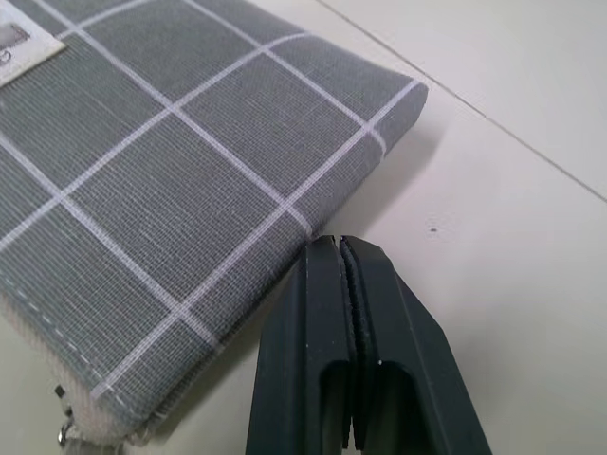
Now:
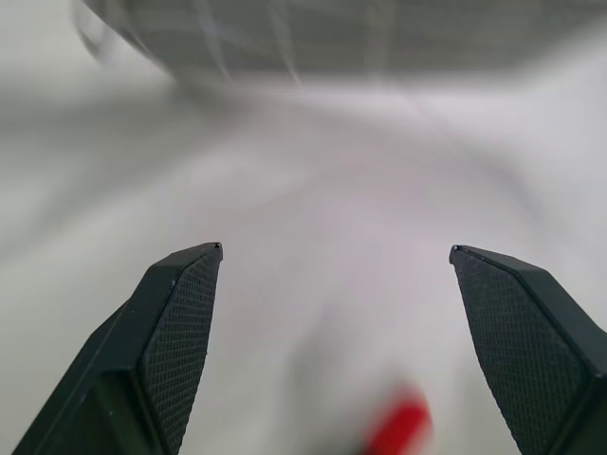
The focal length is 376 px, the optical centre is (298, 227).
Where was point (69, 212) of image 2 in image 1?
out of view
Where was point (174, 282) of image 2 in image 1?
on the gripper
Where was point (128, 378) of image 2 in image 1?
on the gripper
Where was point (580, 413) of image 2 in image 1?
on the gripper
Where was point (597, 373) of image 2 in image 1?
on the gripper
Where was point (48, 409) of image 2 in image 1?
on the gripper
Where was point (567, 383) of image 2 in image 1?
on the gripper
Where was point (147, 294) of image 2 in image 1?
on the gripper
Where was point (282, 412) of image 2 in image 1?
out of view
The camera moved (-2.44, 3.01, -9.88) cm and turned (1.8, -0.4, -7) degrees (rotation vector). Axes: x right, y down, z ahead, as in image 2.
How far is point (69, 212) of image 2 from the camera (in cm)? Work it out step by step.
In image 1: out of view, so can't triangulate
Estimated depth ≈ 17.9 cm
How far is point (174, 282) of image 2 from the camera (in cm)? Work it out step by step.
In image 1: it moves with the camera, so can't triangulate
Estimated depth ≈ 7.1 cm
